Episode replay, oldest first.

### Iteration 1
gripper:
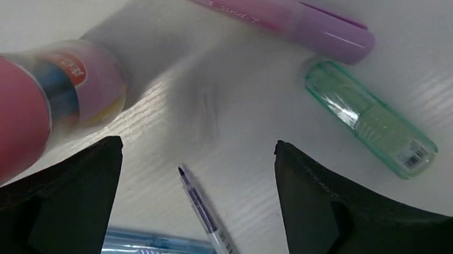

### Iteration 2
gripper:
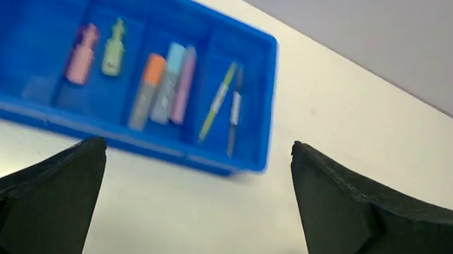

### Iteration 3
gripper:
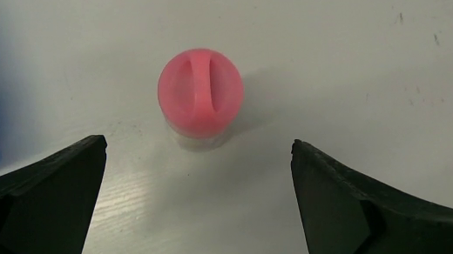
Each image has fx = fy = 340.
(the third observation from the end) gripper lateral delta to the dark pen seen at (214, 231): 9 mm to the right
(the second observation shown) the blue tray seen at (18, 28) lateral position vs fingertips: 227 mm to the left
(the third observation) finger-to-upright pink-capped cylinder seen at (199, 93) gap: 25 mm
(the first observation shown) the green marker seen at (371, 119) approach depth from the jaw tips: 32 mm
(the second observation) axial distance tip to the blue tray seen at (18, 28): 252 mm
